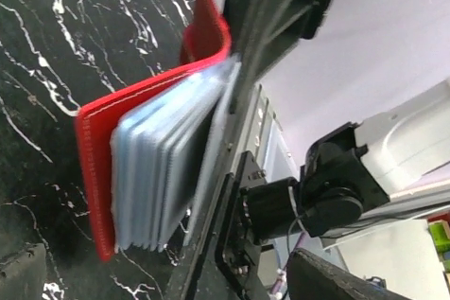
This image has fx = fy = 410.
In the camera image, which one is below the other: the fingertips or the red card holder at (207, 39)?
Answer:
The fingertips
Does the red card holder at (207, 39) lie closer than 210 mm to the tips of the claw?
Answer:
Yes
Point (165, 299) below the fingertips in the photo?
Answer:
Yes
